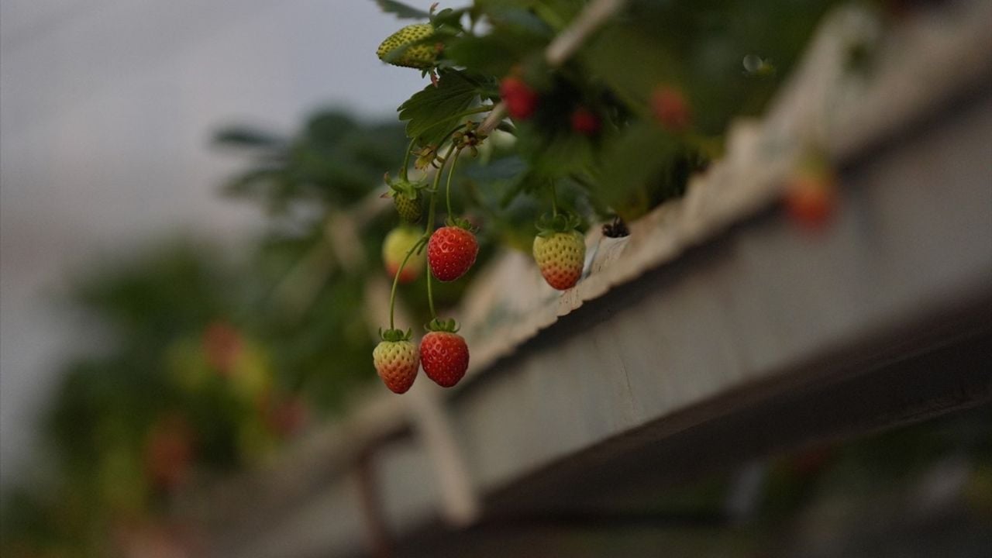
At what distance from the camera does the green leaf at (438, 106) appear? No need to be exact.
932 millimetres or so.

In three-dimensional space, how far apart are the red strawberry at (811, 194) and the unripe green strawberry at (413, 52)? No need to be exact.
About 234 millimetres apart.

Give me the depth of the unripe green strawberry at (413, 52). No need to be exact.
938 millimetres.

